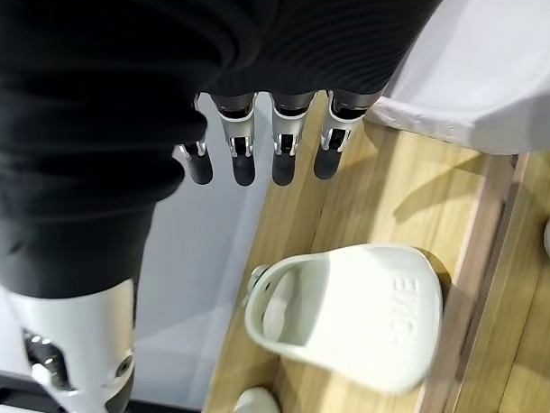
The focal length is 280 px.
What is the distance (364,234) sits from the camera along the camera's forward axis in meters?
0.268

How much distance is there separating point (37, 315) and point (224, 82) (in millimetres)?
72

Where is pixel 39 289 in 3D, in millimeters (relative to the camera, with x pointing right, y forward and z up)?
(-50, 57, -18)

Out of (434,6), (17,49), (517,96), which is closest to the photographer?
(17,49)

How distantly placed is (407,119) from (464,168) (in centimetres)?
5.4

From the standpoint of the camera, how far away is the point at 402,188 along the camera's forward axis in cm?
24.4

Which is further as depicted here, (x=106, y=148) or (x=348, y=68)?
(x=348, y=68)

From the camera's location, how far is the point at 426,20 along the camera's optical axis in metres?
0.069

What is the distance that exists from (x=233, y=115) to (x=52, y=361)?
4.33 inches

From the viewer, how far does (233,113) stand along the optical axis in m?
0.131

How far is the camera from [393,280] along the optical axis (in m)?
0.184

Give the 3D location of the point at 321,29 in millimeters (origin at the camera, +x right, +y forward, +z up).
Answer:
(10, 63, 38)

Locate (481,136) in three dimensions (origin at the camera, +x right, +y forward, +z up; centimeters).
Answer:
(11.5, 16.9, 3.9)

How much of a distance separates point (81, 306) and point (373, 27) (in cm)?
8.9

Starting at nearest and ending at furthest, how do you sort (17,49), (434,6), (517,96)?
1. (17,49)
2. (434,6)
3. (517,96)

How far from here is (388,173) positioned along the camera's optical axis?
0.854ft

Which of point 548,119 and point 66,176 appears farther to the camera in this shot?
point 548,119

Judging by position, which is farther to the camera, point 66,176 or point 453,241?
point 453,241

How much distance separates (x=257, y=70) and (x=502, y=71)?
165mm

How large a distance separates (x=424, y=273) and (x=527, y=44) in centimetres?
13.9

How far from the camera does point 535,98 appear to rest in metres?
0.147

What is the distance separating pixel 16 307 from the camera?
0.059 m

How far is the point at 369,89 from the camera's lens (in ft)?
0.298
